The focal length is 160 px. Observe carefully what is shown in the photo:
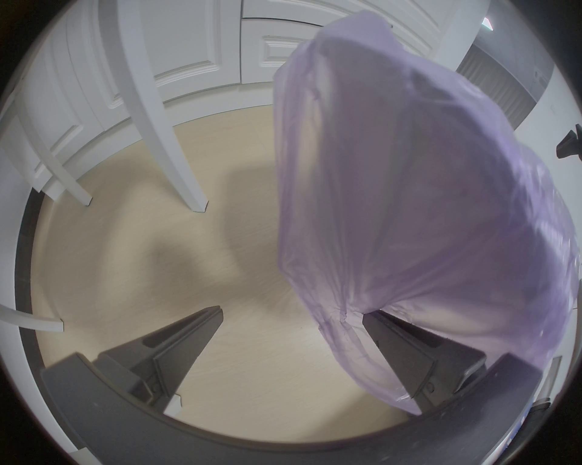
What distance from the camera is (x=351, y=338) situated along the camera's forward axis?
0.208 meters

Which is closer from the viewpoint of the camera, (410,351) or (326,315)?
(410,351)

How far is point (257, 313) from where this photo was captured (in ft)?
0.691

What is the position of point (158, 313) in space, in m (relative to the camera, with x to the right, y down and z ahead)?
(-0.209, 0.127, 0.183)

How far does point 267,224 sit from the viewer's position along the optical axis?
267 mm

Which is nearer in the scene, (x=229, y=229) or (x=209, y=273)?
(x=209, y=273)

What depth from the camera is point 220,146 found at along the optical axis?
32.4 cm

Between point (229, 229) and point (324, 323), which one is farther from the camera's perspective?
point (229, 229)

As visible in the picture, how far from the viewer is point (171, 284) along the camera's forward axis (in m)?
0.205

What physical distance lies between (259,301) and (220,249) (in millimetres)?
102

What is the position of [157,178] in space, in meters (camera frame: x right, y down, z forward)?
(-0.297, -0.122, 0.271)

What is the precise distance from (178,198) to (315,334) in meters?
0.339

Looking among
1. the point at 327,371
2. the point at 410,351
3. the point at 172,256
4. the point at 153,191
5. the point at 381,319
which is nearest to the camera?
the point at 410,351

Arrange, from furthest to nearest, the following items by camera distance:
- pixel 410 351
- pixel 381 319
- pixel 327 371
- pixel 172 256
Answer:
pixel 172 256 > pixel 327 371 > pixel 381 319 > pixel 410 351

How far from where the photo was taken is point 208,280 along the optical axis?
218 millimetres

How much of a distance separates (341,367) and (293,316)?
0.381 ft

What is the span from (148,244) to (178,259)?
0.247ft

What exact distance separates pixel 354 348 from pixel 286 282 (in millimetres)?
156

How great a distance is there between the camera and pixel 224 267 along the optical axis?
0.229 metres

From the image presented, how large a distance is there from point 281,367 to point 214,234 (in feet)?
0.763

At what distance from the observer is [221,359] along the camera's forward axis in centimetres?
17.6

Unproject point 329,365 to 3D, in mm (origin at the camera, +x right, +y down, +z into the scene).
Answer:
(59, 201, 190)

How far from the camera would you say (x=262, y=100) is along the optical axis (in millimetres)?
398
